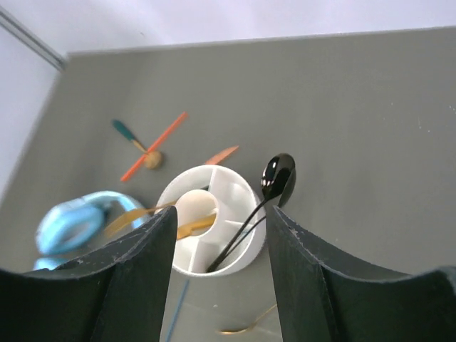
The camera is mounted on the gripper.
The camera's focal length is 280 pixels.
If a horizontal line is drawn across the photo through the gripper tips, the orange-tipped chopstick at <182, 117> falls above it.
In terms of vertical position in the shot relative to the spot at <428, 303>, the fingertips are further up.
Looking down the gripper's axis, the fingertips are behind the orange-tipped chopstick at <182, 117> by 368 mm.
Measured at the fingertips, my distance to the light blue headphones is 415 mm.
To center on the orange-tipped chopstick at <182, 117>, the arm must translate left.
